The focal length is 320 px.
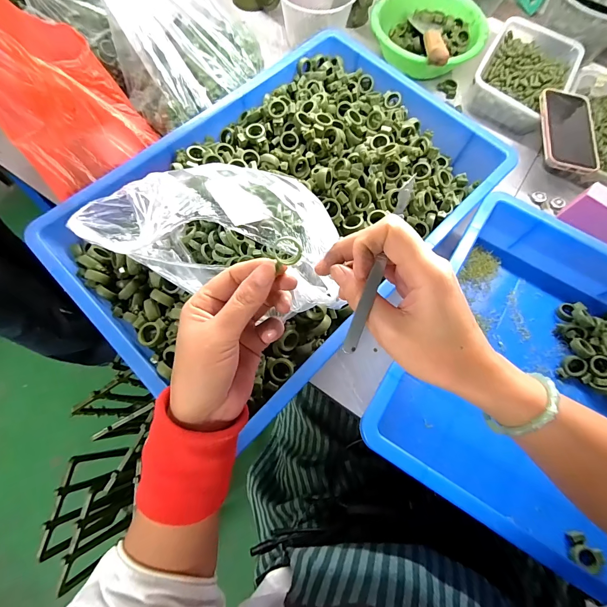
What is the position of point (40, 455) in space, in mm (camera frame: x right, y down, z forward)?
(-922, 532, 1121)

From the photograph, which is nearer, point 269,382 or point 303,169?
point 269,382

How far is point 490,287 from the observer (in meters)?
0.461

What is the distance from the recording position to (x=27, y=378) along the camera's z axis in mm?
1077

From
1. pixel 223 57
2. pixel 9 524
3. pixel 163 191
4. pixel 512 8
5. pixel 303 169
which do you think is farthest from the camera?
pixel 9 524

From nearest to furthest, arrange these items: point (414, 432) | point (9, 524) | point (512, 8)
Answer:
point (414, 432)
point (512, 8)
point (9, 524)

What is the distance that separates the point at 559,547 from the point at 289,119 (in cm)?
61.6

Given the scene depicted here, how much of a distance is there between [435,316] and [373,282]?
44mm

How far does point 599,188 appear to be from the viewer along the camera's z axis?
1.468 feet

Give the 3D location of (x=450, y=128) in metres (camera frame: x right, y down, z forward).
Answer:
(0.229, -0.274, 0.500)

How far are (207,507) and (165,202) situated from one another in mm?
262

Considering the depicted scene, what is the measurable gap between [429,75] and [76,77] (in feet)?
1.911

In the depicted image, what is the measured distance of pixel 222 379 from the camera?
8.99 inches

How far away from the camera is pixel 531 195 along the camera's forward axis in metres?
0.527

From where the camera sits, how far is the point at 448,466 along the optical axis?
1.259ft

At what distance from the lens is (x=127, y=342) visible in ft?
1.156

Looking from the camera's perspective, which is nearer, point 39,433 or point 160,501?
point 160,501

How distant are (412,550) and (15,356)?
1.293 m

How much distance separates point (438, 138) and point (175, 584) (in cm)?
65.1

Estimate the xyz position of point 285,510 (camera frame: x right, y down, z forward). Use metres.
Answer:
(-0.026, 0.303, 0.469)

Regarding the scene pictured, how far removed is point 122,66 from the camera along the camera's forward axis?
0.496m

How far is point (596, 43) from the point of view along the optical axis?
0.596 metres

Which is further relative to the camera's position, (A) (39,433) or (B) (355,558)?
(A) (39,433)
